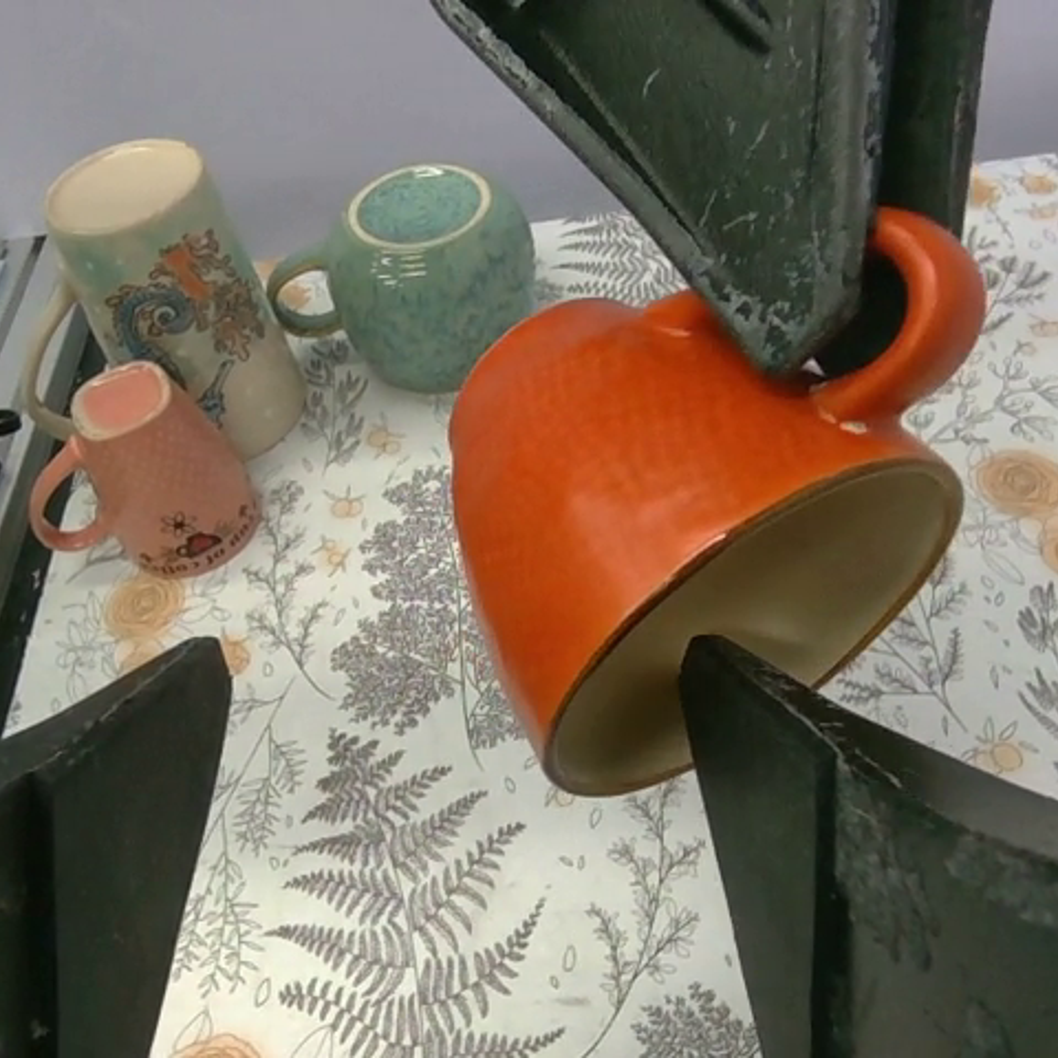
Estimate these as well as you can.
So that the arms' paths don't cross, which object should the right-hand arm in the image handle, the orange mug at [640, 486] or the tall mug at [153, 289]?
the orange mug

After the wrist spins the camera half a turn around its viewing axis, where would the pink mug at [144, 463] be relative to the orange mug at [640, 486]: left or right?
right

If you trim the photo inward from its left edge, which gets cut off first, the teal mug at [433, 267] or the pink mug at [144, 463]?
the pink mug

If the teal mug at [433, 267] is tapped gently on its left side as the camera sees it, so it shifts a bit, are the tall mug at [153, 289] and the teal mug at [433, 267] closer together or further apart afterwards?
further apart

